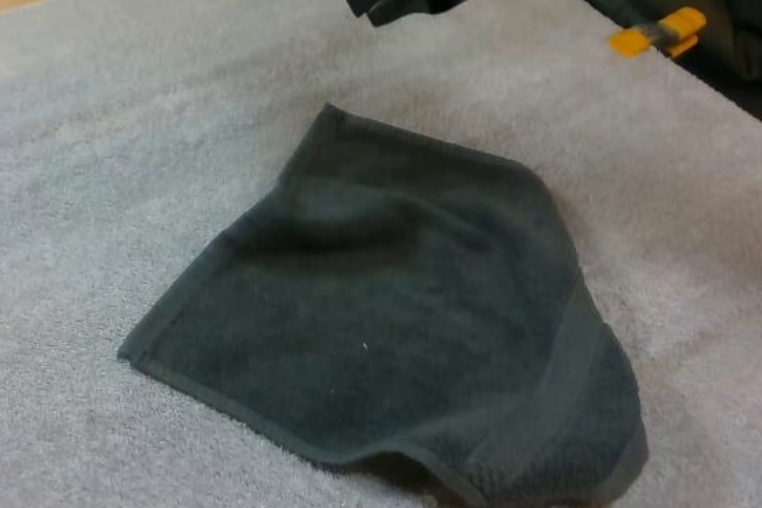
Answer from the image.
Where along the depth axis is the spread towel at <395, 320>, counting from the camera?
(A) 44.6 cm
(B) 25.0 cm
(A)
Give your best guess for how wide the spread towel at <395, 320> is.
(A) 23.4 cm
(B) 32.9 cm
(A)
